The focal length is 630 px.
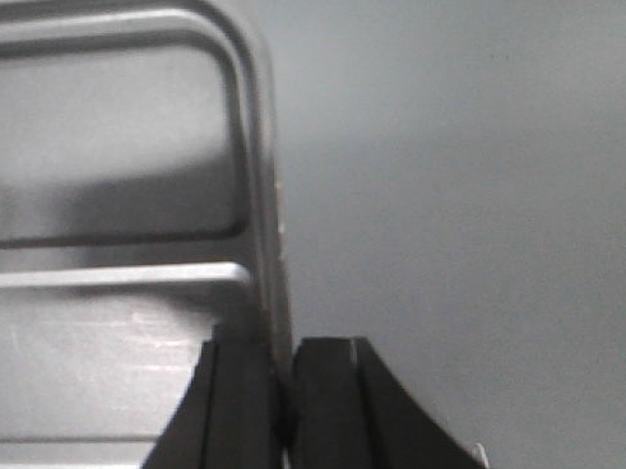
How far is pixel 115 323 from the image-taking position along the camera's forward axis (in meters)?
0.14

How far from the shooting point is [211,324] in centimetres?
13.0

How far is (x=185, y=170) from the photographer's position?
4.92 inches

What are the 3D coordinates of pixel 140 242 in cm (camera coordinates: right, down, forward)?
(-3.6, 0.2, 13.1)

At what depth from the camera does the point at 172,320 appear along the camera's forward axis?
134 millimetres

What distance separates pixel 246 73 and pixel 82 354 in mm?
75

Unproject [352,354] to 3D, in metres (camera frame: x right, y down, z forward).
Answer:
(0.007, 0.021, 0.110)

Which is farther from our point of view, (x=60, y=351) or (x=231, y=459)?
(x=60, y=351)

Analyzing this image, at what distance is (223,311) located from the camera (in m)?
0.13

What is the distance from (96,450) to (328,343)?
69 mm

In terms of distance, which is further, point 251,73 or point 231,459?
point 251,73

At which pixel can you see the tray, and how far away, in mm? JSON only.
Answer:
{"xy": [50, 181], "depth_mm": 129}

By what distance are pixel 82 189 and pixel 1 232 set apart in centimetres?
2.2

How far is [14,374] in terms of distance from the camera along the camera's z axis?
14.1 cm

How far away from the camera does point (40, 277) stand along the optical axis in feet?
0.43

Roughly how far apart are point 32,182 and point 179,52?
0.04 metres

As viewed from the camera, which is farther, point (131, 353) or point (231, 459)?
point (131, 353)

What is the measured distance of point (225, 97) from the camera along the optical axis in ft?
0.38
